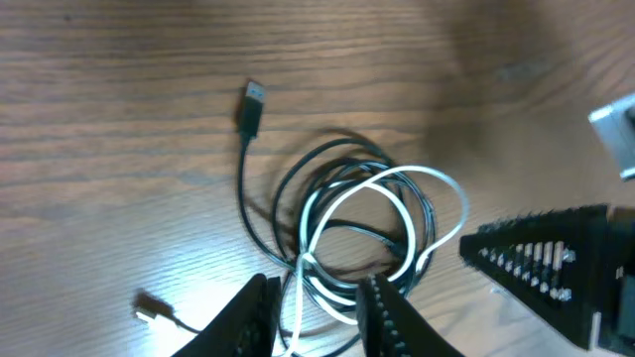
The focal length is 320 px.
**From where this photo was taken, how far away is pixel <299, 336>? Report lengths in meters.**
0.259 m

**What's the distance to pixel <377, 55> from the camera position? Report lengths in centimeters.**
27.0 cm

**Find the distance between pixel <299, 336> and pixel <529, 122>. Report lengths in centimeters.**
31.7 cm

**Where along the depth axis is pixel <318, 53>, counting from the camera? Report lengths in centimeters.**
25.1 cm

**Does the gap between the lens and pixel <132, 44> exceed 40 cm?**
No

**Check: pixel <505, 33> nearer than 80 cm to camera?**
Yes

